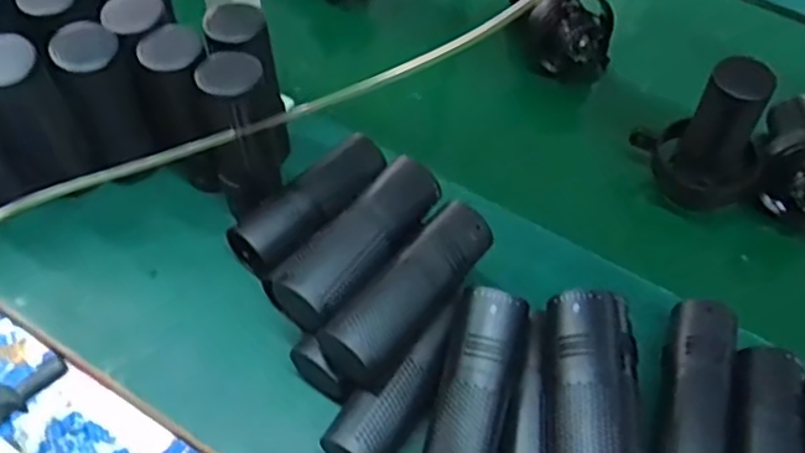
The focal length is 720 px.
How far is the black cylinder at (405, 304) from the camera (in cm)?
57.2
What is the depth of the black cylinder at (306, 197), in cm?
67.6
